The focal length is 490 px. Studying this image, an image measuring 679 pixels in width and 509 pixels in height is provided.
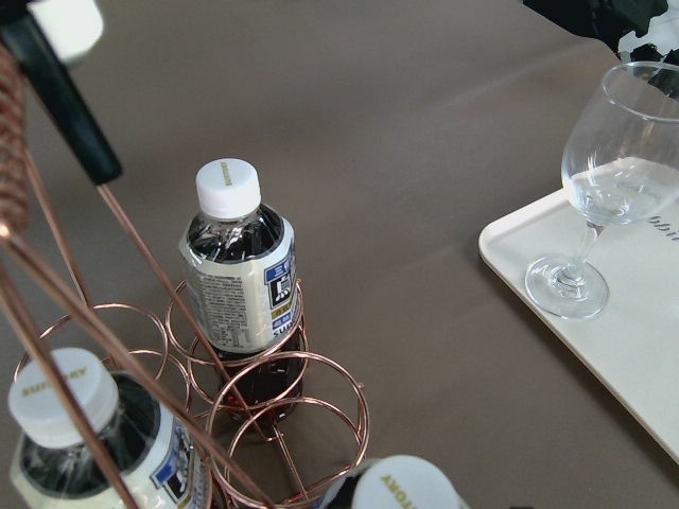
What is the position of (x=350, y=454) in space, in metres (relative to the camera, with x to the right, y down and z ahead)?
(0.007, 0.147, 0.359)

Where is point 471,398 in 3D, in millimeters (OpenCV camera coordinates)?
(101, 112, 379)

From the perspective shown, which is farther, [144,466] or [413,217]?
[413,217]

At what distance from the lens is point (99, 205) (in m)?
0.553

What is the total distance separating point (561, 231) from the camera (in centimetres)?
47.7

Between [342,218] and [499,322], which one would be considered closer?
[499,322]

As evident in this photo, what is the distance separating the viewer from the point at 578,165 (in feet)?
1.040

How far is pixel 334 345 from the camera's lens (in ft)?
1.368

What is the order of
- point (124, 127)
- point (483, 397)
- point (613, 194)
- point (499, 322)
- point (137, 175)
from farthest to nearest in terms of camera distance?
1. point (124, 127)
2. point (137, 175)
3. point (499, 322)
4. point (483, 397)
5. point (613, 194)

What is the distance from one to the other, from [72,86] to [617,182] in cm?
30.3

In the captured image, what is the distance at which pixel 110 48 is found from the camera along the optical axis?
0.790 m

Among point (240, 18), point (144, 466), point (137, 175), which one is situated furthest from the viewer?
point (240, 18)

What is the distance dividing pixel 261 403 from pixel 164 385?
11.5 cm

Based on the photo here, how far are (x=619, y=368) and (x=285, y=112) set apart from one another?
0.472 m

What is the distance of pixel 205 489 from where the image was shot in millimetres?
232

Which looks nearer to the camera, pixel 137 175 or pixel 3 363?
pixel 3 363

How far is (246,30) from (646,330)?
70.3 cm

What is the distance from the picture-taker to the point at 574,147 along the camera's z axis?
1.047 feet

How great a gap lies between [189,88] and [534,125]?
464 millimetres

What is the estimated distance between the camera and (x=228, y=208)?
236 mm

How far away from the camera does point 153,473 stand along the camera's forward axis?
0.190 metres

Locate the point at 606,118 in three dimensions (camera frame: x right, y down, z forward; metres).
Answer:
(0.157, -0.079, 0.289)

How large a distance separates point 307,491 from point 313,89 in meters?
0.509
